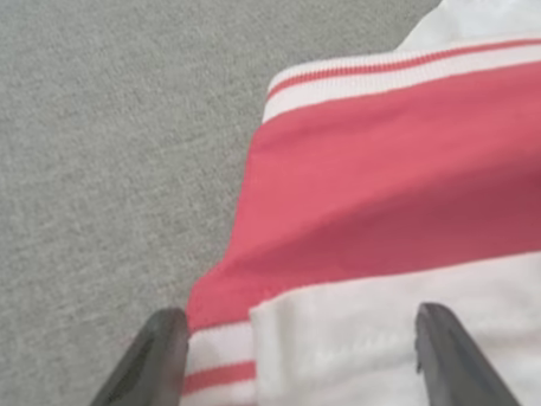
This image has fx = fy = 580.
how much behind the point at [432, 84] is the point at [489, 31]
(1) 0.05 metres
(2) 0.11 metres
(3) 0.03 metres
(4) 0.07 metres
(1) 0.05 metres
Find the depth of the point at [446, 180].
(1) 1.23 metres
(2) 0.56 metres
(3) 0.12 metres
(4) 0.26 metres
(3) 0.12 metres
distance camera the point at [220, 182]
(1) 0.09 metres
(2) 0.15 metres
(2) 0.15 metres
